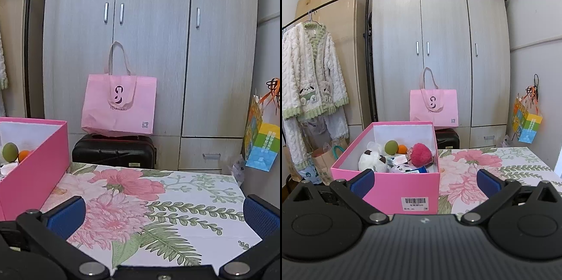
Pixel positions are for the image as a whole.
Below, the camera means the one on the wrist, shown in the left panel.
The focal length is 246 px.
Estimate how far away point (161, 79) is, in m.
1.122
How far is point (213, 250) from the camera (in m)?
0.337
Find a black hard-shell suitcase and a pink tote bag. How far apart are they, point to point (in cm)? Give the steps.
Black hard-shell suitcase: pixel (113, 150), depth ≈ 99.5 cm
Pink tote bag: pixel (118, 106), depth ≈ 102.7 cm
Offset in the image plane ≈ 18.8 cm
Depth offset = 102.7 − 99.5 = 3.2 cm
Distance = √(offset in the image plane² + depth offset²) = √(18.8² + 3.2²) = 19.1 cm
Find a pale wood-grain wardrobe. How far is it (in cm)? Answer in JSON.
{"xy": [153, 24], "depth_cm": 102.7}
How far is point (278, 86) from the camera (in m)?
0.815
